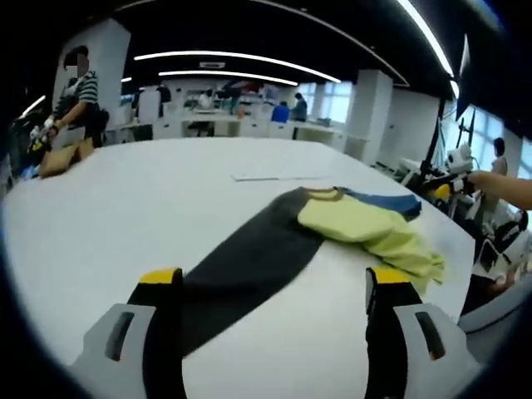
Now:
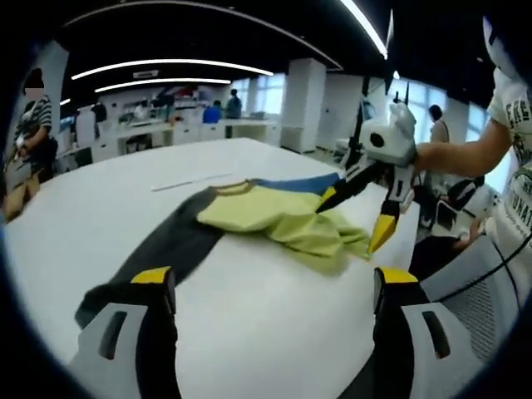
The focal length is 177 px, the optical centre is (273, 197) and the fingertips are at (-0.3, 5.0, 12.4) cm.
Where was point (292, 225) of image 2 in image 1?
[394, 242]
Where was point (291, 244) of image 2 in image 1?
[388, 260]
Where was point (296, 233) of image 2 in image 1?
[396, 250]
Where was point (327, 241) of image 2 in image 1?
[422, 262]
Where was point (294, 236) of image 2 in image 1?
[395, 253]
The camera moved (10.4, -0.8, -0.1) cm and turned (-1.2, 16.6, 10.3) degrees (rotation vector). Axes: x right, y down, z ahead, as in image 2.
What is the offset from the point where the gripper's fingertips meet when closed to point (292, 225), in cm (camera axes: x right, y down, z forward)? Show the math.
Same point in image 1: (394, 242)
Lens distortion: too large to triangulate
Estimated depth ≈ 29.3 cm
Right of the camera = (x - centre x) * depth / focal length = (292 - 273) * 29.3 / 177 = 3.1 cm
Down from the camera = (y - centre y) * depth / focal length = (225 - 197) * 29.3 / 177 = 4.6 cm
Offset = (right, down, depth) - fingertips = (3.1, 4.6, 29.3) - (-0.3, 5.0, 12.4) = (3.4, -0.4, 16.9) cm
Would closing now pinch that exact spot? no
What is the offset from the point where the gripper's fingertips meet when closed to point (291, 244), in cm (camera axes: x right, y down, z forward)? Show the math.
Same point in image 1: (388, 260)
Lens distortion: too large to triangulate
Estimated depth ≈ 29.0 cm
Right of the camera ≈ 3.1 cm
Down from the camera ≈ 8.0 cm
Offset = (right, down, depth) - fingertips = (3.1, 8.0, 29.0) - (-0.3, 5.0, 12.4) = (3.4, 3.0, 16.6) cm
Would closing now pinch that exact spot? no
